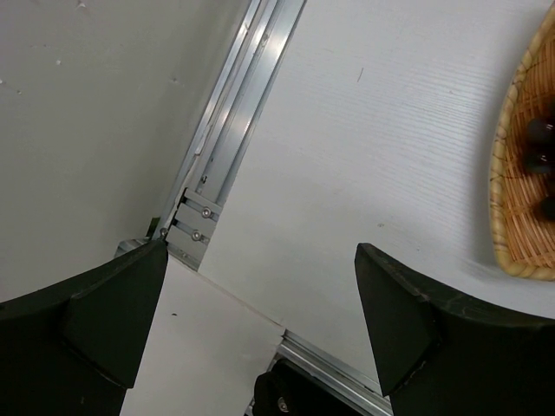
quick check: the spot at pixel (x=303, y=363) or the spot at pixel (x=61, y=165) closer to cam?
the spot at pixel (x=61, y=165)
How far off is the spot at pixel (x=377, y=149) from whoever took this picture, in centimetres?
~30.8 cm
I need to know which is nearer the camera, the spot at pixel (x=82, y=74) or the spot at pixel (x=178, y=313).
the spot at pixel (x=82, y=74)
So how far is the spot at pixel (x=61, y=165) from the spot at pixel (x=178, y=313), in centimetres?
~18.9 cm
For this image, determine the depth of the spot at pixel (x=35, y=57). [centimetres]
~23.0 cm
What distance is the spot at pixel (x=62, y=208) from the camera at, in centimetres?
~30.6 cm
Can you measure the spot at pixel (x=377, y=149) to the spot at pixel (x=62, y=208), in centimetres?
~29.0 cm
